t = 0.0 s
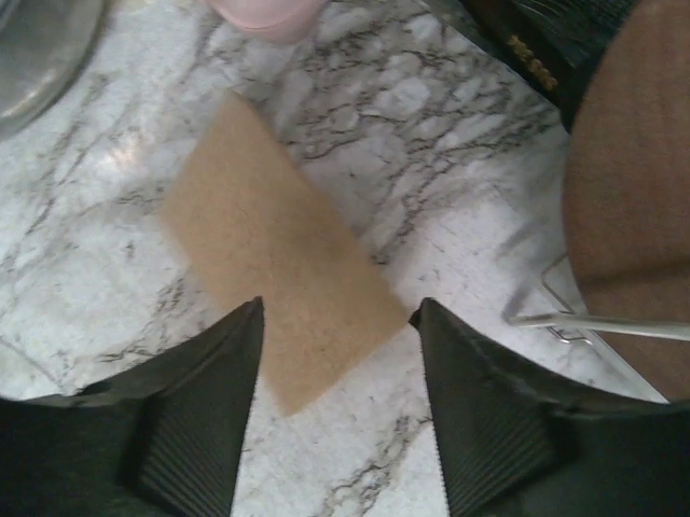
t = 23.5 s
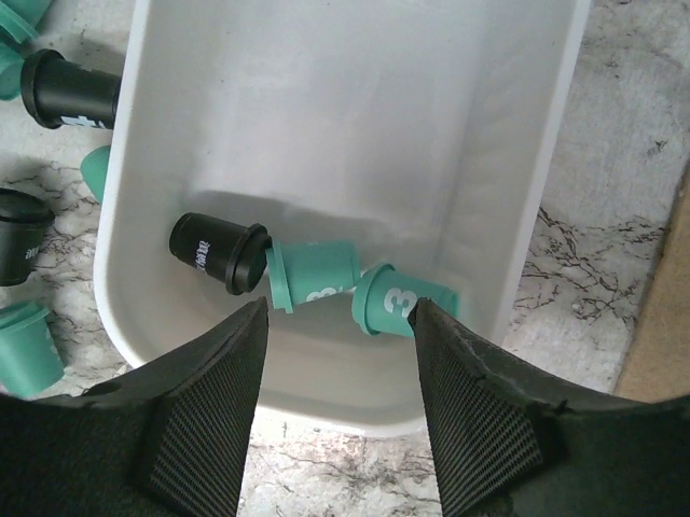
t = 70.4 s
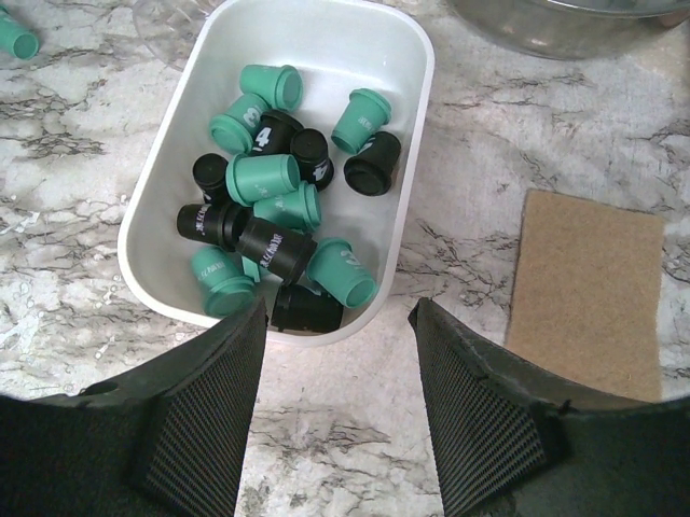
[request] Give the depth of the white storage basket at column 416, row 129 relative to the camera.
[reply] 25.9 centimeters.
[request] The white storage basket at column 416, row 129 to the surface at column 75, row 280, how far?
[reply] 26.5 centimeters.
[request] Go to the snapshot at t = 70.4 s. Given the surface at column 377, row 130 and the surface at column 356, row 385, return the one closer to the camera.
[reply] The surface at column 356, row 385.
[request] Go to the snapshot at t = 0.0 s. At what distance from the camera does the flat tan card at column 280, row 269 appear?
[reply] 24.3 centimeters.
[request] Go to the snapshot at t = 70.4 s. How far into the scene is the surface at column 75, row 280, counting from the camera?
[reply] 30.8 centimeters.
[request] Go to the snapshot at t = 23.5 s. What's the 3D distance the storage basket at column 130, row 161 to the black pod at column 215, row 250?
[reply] 5.2 centimeters.
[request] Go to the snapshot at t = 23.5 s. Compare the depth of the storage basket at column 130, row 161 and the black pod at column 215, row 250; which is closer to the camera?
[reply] The storage basket.
